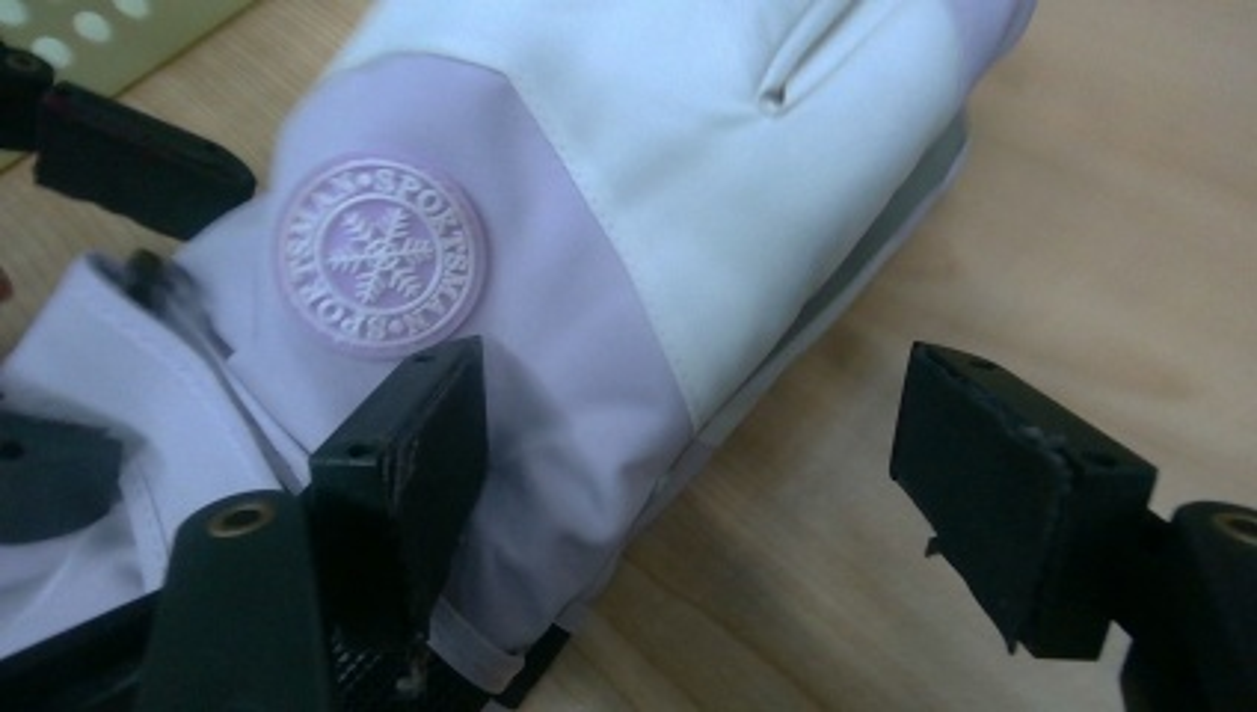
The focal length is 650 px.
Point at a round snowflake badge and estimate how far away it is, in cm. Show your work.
Location: (383, 259)
Opposite edges: (277, 258), (484, 258)
Apparent size = 484 - 277 = 207 px
Physical size: about 3.2 cm
Distance = focal length * physical size / apparent size = 650 * 3.2 / 207 = 10.0 cm
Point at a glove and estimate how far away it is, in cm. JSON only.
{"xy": [594, 179], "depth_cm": 11.2}
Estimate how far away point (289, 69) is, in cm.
22.5
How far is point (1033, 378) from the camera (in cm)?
13.3
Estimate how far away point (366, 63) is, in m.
0.118
